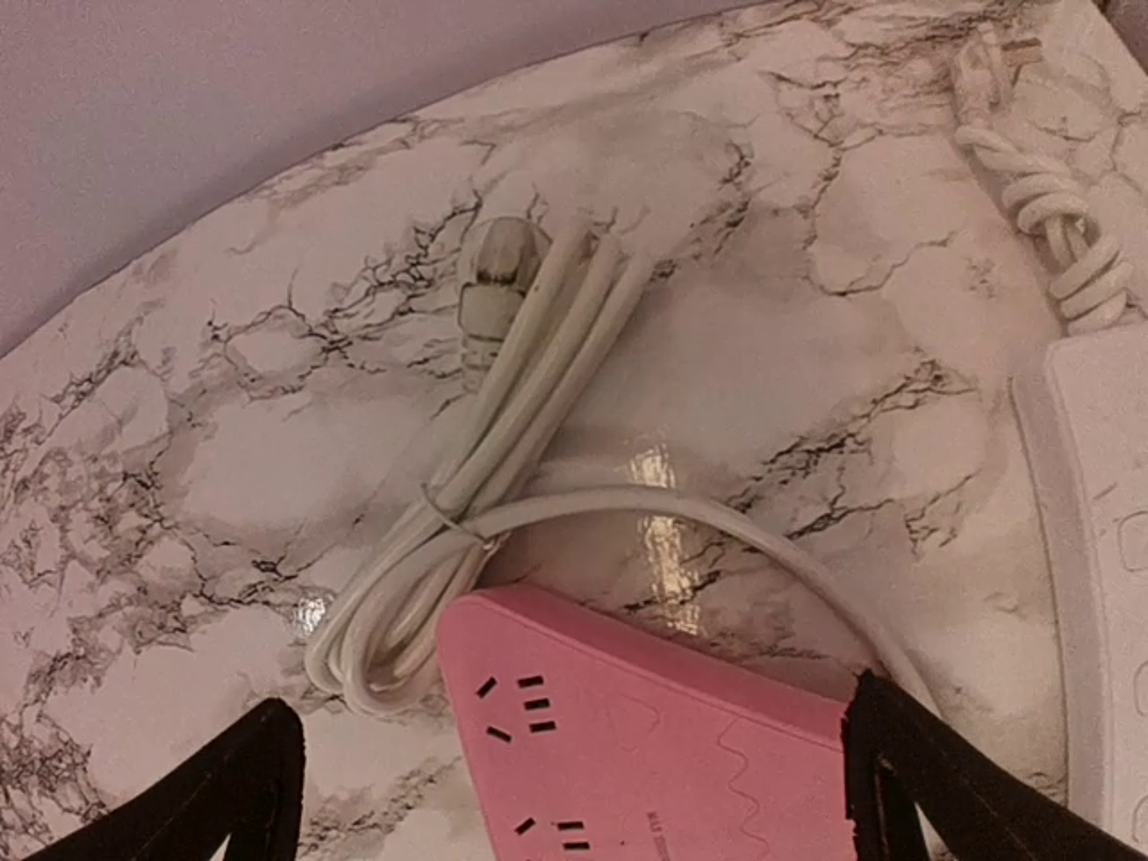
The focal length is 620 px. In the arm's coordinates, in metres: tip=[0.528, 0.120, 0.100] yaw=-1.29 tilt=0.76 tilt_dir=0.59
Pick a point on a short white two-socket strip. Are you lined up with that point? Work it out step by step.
Short white two-socket strip: at (1082, 399)
Going straight down, the gripper lands at: (622, 690)
Error right in the image ≈ 0.134 m
Error up in the image ≈ 0.064 m
Image right, in the arm's axes = (cos(yaw), sin(yaw)) = (cos(-1.29), sin(-1.29)) = (0.277, -0.961)
Image up, in the arm's axes = (-sin(yaw), cos(yaw)) = (0.961, 0.277)
Move = error right · image right + error up · image up = 0.134 · (0.277, -0.961) + 0.064 · (0.961, 0.277) = (0.099, -0.111) m
Goal = tip + move = (0.528, 0.120) + (0.099, -0.111) = (0.627, 0.009) m
Distance to move = √(0.099² + (-0.111)²) = 0.149 m
Lined up (within 0.02 m)? 0.149 ≥ 0.02, so no
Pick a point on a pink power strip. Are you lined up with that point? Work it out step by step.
Pink power strip: at (616, 743)
Going straight down, the gripper lands at: (622, 690)
Error right in the image ≈ -0.002 m
Error up in the image ≈ -0.014 m
Image right, in the arm's axes = (cos(yaw), sin(yaw)) = (cos(-1.29), sin(-1.29)) = (0.277, -0.961)
Image up, in the arm's axes = (-sin(yaw), cos(yaw)) = (0.961, 0.277)
Move = error right · image right + error up · image up = -0.002 · (0.277, -0.961) + (-0.014) · (0.961, 0.277) = (-0.014, -0.002) m
Goal = tip + move = (0.528, 0.120) + (-0.014, -0.002) = (0.514, 0.118) m
Distance to move = √((-0.014)² + (-0.002)²) = 0.014 m
Lined up (within 0.02 m)? 0.014 < 0.02, so yes
